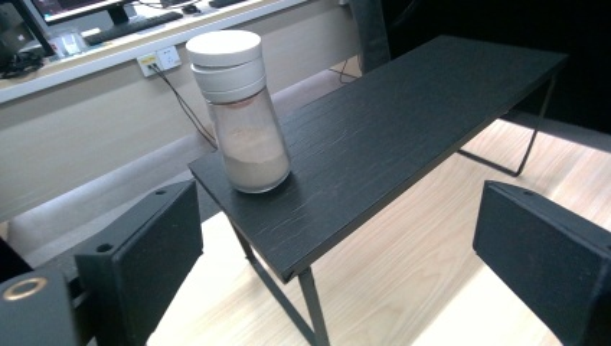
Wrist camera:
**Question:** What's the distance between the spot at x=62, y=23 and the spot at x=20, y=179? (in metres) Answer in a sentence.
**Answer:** Going straight from the spot at x=62, y=23 to the spot at x=20, y=179 covers 0.843 m.

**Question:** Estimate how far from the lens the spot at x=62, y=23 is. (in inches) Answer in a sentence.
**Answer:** The spot at x=62, y=23 sits 64.4 in from the camera.

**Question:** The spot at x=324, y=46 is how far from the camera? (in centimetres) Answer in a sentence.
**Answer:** Seen from the camera, the spot at x=324, y=46 lies at a depth of 225.8 cm.

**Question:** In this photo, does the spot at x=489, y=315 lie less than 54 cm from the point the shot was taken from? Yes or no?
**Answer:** Yes

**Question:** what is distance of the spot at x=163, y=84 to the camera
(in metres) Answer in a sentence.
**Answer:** Seen from the camera, the spot at x=163, y=84 lies at a depth of 1.645 m.

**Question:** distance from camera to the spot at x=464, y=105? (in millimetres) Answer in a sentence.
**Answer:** The spot at x=464, y=105 has a depth from the camera of 379 mm.

